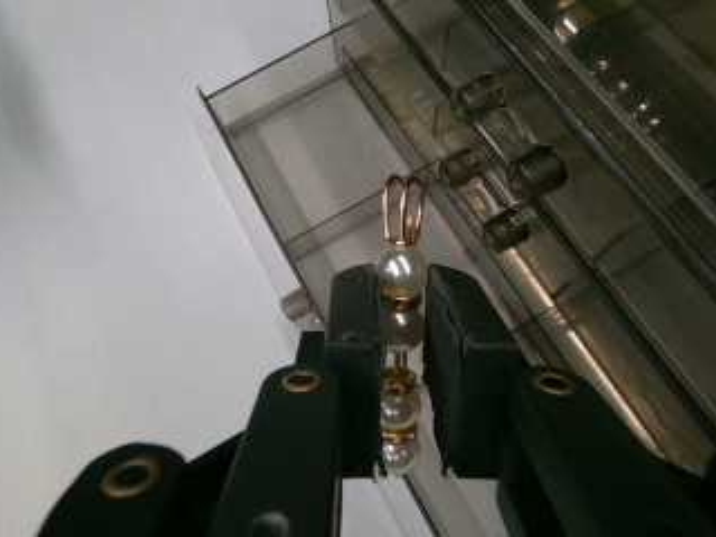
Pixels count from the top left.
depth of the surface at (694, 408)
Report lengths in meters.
About 0.117 meters.
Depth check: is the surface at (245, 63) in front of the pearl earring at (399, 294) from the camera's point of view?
No.
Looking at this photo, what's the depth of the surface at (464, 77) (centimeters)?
About 14.0 centimeters.
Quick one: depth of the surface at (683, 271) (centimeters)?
About 10.0 centimeters.
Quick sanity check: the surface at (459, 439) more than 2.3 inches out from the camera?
Yes.
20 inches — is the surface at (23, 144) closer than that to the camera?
Yes.
